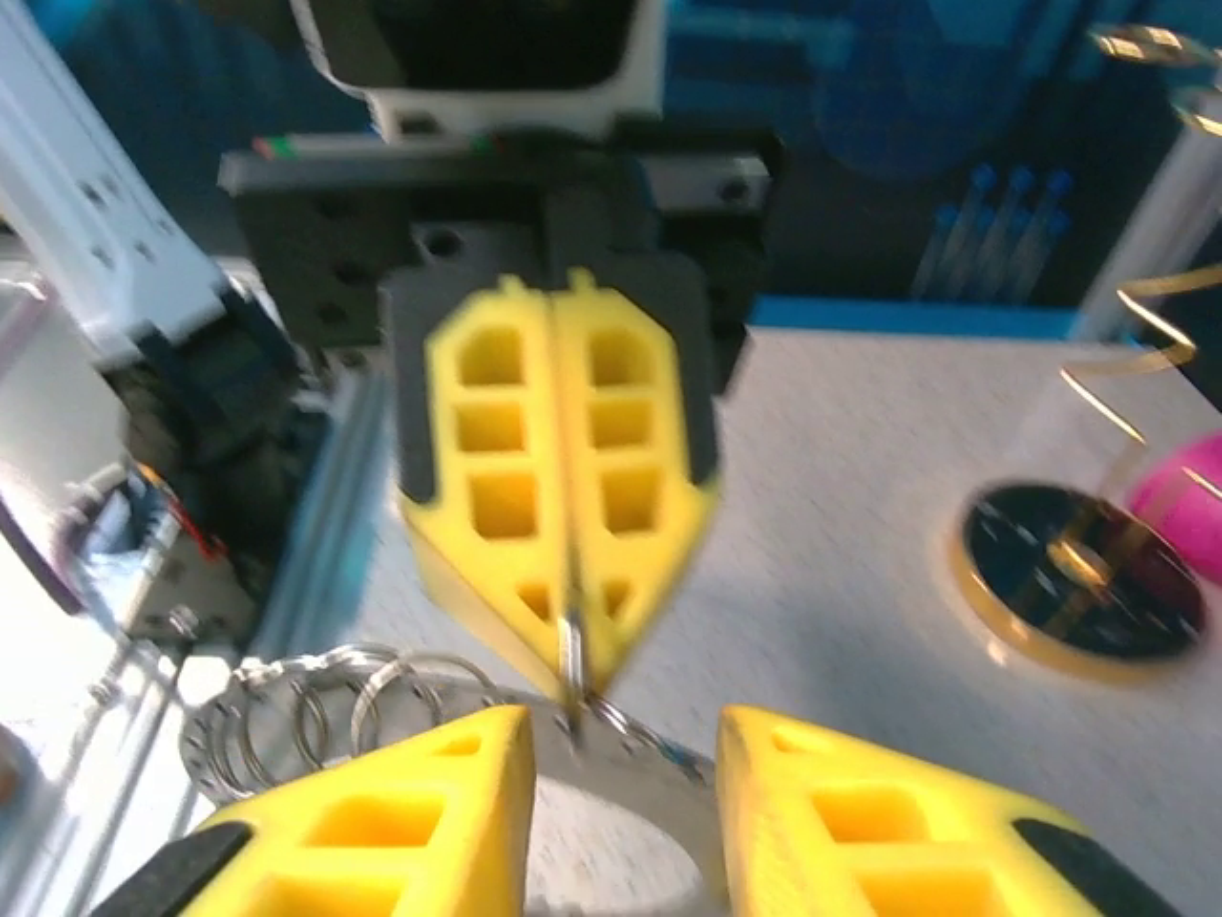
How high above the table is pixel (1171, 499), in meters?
roughly 0.047 meters
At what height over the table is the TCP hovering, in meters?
roughly 0.285 meters
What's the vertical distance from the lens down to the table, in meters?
roughly 0.374 meters
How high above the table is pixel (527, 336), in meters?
roughly 0.306 meters
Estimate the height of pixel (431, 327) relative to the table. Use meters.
roughly 0.307 meters
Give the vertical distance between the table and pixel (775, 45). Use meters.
roughly 0.220 meters
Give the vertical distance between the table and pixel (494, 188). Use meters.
roughly 0.318 meters
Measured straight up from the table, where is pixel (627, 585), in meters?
roughly 0.283 meters
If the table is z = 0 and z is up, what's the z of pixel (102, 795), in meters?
roughly 0.000 meters
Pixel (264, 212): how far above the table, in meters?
roughly 0.315 meters
